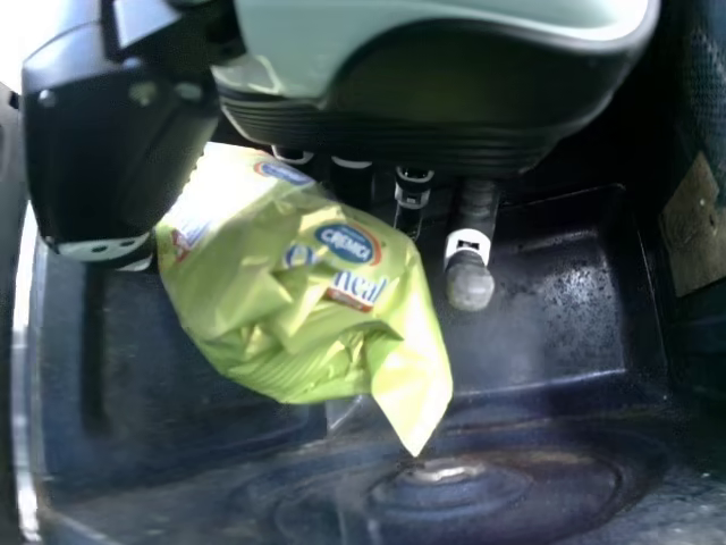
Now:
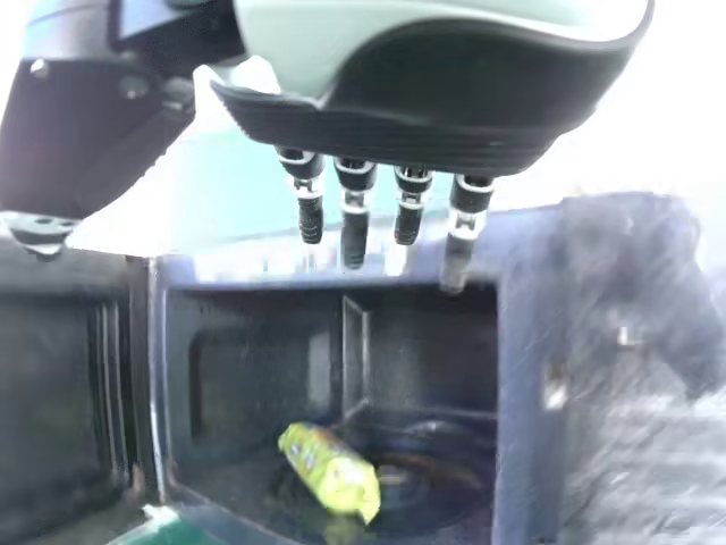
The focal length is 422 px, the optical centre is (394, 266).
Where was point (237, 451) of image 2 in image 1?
[166, 466]
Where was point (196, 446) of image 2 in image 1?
[90, 449]
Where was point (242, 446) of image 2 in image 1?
[174, 460]
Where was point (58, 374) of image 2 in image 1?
out of view
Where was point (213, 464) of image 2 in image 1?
[122, 485]
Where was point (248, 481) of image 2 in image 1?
[186, 506]
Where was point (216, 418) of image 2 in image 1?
[126, 406]
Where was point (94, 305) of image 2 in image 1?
out of view
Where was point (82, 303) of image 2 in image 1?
out of view
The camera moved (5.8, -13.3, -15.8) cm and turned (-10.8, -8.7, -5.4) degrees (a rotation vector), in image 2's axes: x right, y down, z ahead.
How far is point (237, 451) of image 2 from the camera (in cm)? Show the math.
Match in image 1: (166, 466)
Lens distortion: too large to triangulate
Depth ≈ 40.8 cm
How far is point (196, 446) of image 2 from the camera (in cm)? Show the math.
Match in image 1: (90, 449)
Lens distortion: too large to triangulate
Depth ≈ 37.2 cm
